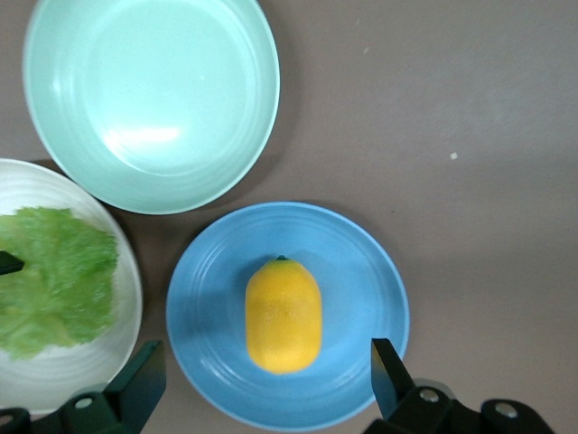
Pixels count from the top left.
Using pixel coordinates with the origin at the top-left corner, does the lemon have a larger x value than the lettuce?
Yes.

In the camera image, which way does the gripper travel when it goes straight from the lemon over to the lettuce: left or right?
Left.

